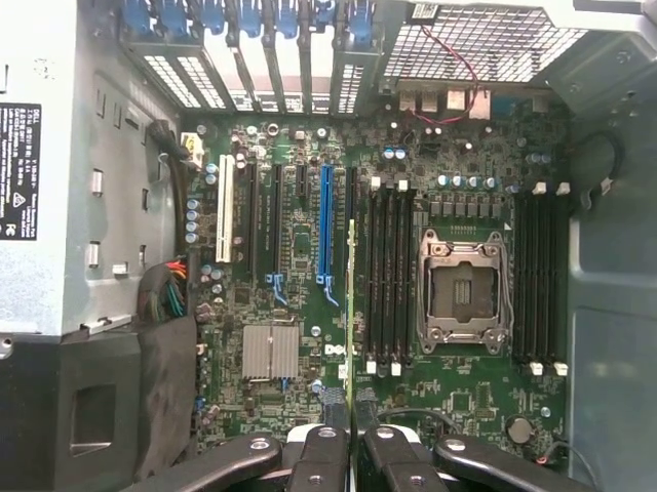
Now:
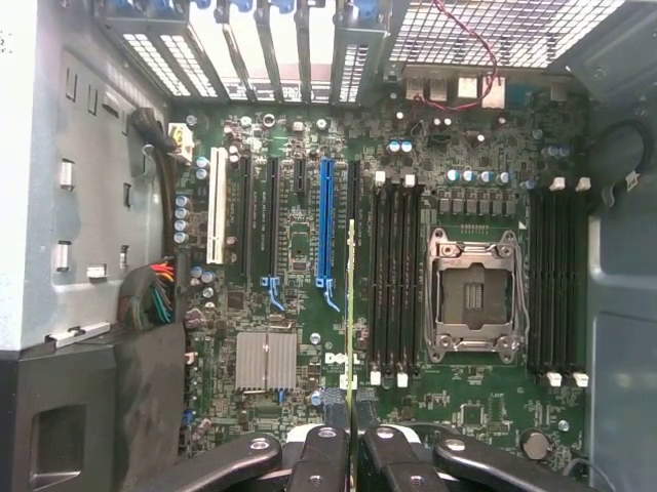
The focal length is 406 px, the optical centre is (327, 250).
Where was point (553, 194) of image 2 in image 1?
[536, 197]
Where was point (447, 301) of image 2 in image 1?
[437, 297]
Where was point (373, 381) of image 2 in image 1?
[369, 370]
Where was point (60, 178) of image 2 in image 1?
[92, 186]
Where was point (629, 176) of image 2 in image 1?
[604, 182]
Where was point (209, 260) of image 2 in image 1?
[218, 259]
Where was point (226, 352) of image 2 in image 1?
[233, 343]
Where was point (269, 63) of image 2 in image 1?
[274, 80]
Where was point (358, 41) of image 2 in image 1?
[355, 62]
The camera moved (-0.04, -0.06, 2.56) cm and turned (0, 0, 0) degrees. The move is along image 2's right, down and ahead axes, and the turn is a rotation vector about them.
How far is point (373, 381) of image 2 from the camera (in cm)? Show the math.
Same point in image 1: (369, 370)
Lens distortion: small
With the camera's turn undone = (369, 370) rotated by (0, 0, 0) degrees = (369, 370)
Shift in y = 370 - 381 = -11 px
Pixels from centre = 370 - 250 = 120 px
Depth = (focal length × move down - pixels from centre × move ahead) / shift = (406 × (-0.06) - 120 × 2.56) / (-11) = (-24.36 - 307.2) / (-11) = -331.56 / (-11) = 30.1 cm
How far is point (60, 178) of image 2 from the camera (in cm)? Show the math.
Same point in image 1: (92, 186)
Lens distortion: small
With the camera's turn undone = (92, 186) rotated by (0, 0, 0) degrees = (92, 186)
Shift in x = 92 - 60 = 32 px
Pixels from centre = 92 - 327 = -235 px
Depth = (focal length × move right - pixels from centre × move ahead) / shift = (406 × (-0.04) - (-235) × 2.56) / 32 = (-16.24 - (-601.6)) / 32 = 585.36 / 32 = 18.3 cm
